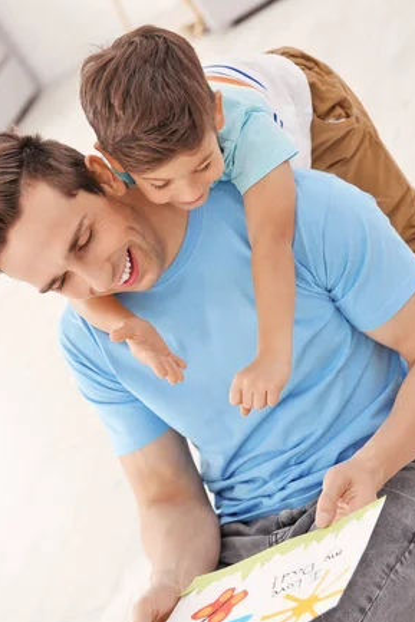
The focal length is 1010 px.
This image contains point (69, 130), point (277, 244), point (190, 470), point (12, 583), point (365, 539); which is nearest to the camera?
point (365, 539)

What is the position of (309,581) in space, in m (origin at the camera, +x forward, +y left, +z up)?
(1.03, -0.10, -0.28)

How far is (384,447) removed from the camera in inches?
46.8

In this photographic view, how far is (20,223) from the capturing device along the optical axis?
1185 millimetres

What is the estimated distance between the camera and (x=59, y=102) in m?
5.33

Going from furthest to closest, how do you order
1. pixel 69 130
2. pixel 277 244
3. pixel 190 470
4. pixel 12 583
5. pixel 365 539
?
pixel 69 130
pixel 12 583
pixel 190 470
pixel 277 244
pixel 365 539

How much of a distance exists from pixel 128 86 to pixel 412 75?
212 centimetres

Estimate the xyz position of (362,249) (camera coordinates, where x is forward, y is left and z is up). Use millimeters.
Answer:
(1204, -185, 74)

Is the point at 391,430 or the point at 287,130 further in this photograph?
the point at 287,130

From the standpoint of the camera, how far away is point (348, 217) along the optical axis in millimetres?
1208

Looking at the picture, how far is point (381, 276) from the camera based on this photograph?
121 cm

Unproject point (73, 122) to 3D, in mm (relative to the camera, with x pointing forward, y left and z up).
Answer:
(4770, 630, 888)

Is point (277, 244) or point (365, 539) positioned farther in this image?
point (277, 244)

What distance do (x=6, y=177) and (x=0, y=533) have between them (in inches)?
52.2

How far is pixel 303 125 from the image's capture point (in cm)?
172

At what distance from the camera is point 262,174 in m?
1.30

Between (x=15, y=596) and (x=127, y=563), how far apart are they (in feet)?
0.94

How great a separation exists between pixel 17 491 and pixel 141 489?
107 cm

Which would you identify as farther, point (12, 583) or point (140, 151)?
point (12, 583)

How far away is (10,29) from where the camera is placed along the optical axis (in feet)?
19.0

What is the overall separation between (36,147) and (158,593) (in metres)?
0.58

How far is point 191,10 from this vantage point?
5.27 metres

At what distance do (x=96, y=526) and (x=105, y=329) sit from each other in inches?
37.1
